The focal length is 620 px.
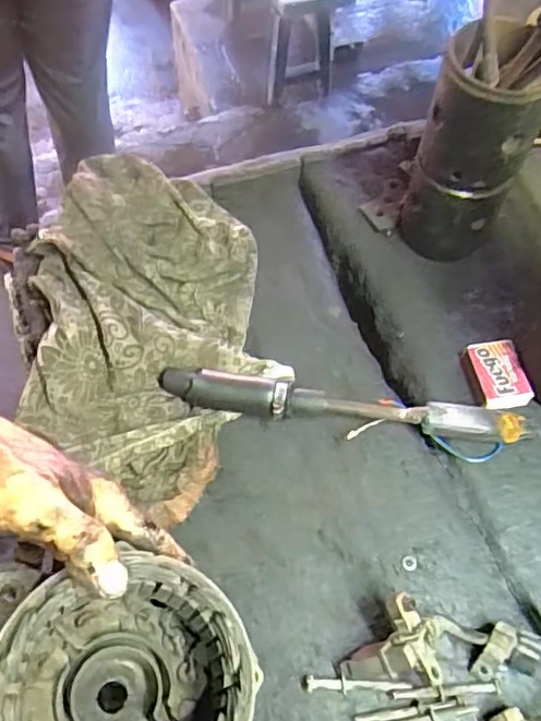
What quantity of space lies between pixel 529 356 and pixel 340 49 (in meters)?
2.382

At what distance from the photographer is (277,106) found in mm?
2320

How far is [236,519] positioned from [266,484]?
3.5 cm

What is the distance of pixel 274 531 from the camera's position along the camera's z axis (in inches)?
17.85

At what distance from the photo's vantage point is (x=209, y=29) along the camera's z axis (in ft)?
8.588

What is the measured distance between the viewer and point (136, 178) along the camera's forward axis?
56.6cm

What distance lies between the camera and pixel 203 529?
451mm

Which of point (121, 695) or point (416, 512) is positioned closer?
point (121, 695)

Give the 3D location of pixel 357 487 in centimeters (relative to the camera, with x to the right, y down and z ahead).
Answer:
(6.6, 9.6, 46.5)

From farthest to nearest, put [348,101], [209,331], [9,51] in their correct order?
[348,101] → [9,51] → [209,331]

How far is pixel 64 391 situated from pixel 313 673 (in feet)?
0.911

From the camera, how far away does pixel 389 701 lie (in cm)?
38.5

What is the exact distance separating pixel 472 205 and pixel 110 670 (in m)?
0.419

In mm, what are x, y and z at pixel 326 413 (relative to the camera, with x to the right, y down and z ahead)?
(44, 42, 488)

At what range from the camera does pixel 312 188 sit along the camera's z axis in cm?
61.0

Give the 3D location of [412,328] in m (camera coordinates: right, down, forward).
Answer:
(0.122, -0.027, 0.530)

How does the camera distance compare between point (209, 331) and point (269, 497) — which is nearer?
point (269, 497)

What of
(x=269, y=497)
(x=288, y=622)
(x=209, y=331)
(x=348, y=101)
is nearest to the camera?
(x=288, y=622)

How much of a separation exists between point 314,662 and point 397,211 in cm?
39.4

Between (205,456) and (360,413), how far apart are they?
124 millimetres

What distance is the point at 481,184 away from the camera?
18.57 inches

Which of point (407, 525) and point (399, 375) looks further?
point (399, 375)

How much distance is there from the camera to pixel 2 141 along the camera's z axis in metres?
1.265
